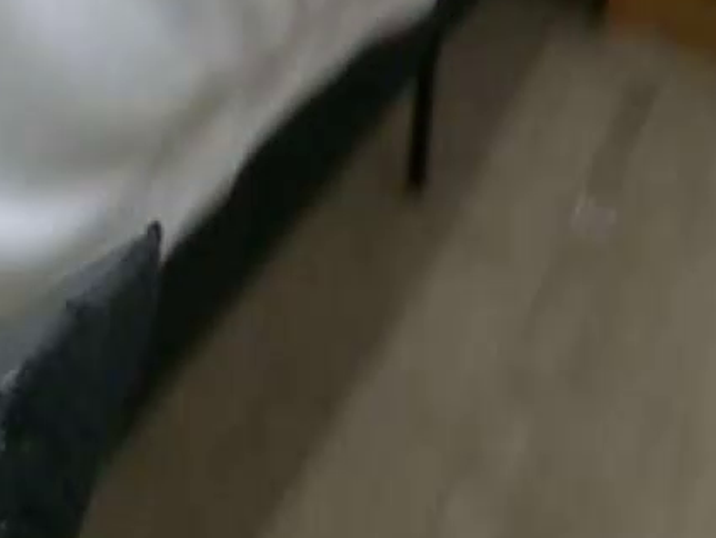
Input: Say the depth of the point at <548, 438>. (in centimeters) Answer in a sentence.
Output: The point at <548, 438> is at a depth of 81.2 cm.
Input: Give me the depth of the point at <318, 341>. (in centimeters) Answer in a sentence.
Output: The camera is separated from the point at <318, 341> by 87.4 cm.
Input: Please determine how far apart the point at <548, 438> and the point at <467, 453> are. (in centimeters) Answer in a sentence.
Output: A string stretched from the point at <548, 438> to the point at <467, 453> would measure 8.7 cm.
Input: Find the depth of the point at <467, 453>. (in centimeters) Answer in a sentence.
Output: The distance between the lens and the point at <467, 453> is 78.9 cm.
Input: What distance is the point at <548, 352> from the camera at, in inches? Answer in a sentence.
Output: The camera sees the point at <548, 352> at a depth of 35.3 in.
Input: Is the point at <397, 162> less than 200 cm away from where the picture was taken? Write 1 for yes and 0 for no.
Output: 1
